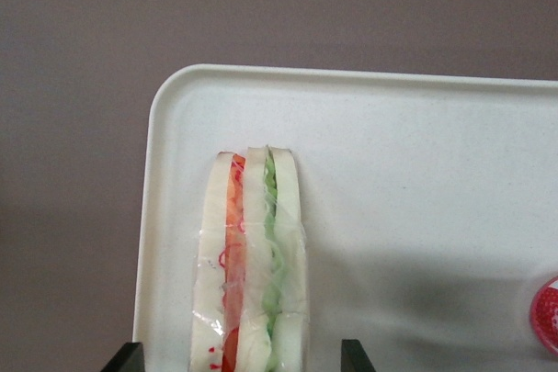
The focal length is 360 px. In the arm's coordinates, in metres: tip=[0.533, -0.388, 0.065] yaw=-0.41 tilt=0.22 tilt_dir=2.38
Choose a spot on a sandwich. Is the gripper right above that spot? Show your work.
Sandwich: pixel (250, 303)
Spot straight below the gripper: (240, 331)
Offset right in the image ~ 0.009 m
Offset up in the image ~ 0.018 m
Image right, in the arm's axes = (cos(yaw), sin(yaw)) = (cos(-0.41), sin(-0.41)) = (0.917, -0.399)
Image up, in the arm's axes = (-sin(yaw), cos(yaw)) = (0.399, 0.917)
Move = offset right * image right + offset up * image up = 0.009 * (0.917, -0.399) + 0.018 * (0.399, 0.917) = (0.015, 0.013) m
Target = tip + move = (0.533, -0.388) + (0.015, 0.013) = (0.548, -0.375) m
Length of the move = sqrt(0.015**2 + 0.013**2) = 0.01985 m
Lined up (within 0.02 m)? 0.01985 < 0.02, so yes
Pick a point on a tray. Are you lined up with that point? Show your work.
Tray: pixel (447, 157)
Spot straight below the gripper: (240, 331)
Offset right in the image ~ 0.102 m
Offset up in the image ~ 0.080 m
Image right, in the arm's axes = (cos(yaw), sin(yaw)) = (cos(-0.41), sin(-0.41)) = (0.917, -0.399)
Image up, in the arm's axes = (-sin(yaw), cos(yaw)) = (0.399, 0.917)
Move = offset right * image right + offset up * image up = 0.102 * (0.917, -0.399) + 0.080 * (0.399, 0.917) = (0.125, 0.033) m
Target = tip + move = (0.533, -0.388) + (0.125, 0.033) = (0.658, -0.355) m
Length of the move = sqrt(0.125**2 + 0.033**2) = 0.129 m
Lined up (within 0.02 m)? 0.129 >= 0.02, so no
